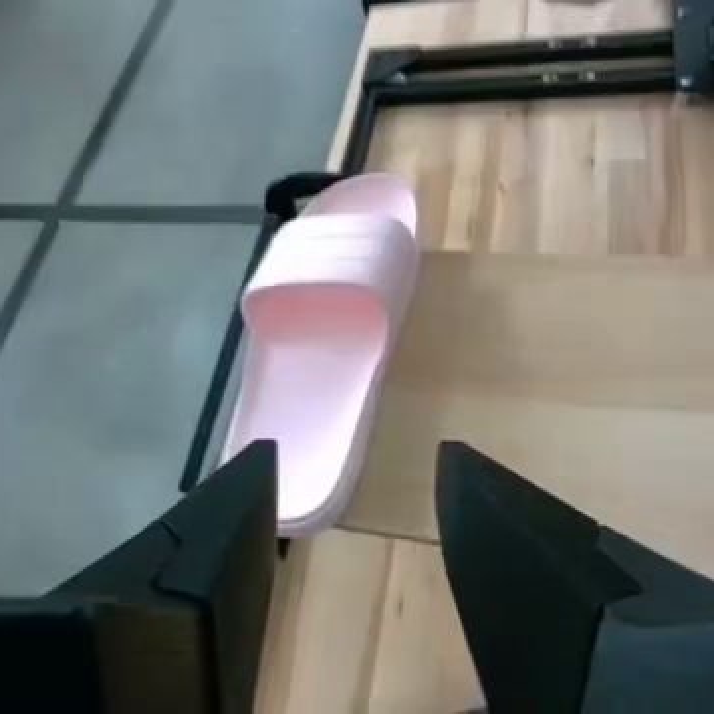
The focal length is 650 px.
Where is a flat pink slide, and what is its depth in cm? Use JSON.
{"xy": [322, 342], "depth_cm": 39.9}
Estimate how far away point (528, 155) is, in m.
0.652
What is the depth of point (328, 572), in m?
0.506
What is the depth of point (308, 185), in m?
0.680
